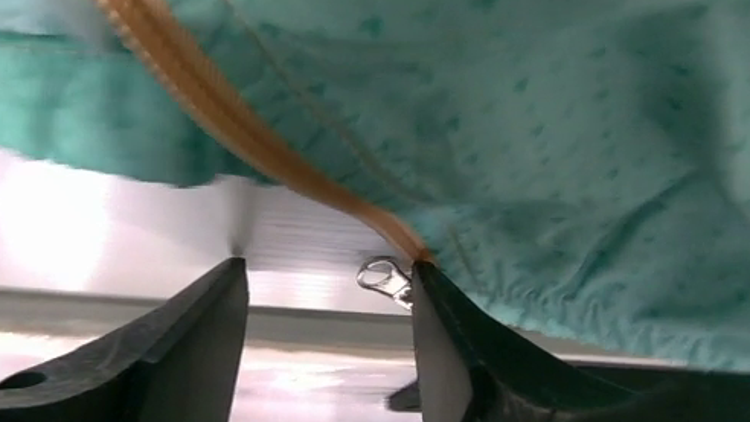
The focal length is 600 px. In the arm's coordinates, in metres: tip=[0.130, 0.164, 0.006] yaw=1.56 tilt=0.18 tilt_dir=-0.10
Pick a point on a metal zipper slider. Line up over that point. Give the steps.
Metal zipper slider: at (383, 276)
Where the gripper would land: (327, 259)
Offset right in the picture ≈ 0.014 m
Offset up in the picture ≈ -0.008 m
Picture right, in the arm's axes = (cos(yaw), sin(yaw)) = (cos(1.56), sin(1.56)) = (0.011, 1.000)
Picture up, in the arm's axes = (-sin(yaw), cos(yaw)) = (-1.000, 0.011)
Move = offset right × picture right + offset up × picture up = 0.014 × (0.011, 1.000) + (-0.008) × (-1.000, 0.011) = (0.008, 0.014) m
Goal = tip + move = (0.130, 0.164) + (0.008, 0.014) = (0.138, 0.178) m
Distance to move = √(0.008² + 0.014²) = 0.016 m
Lined up before moving (within 0.02 m)? 0.016 < 0.02, so yes
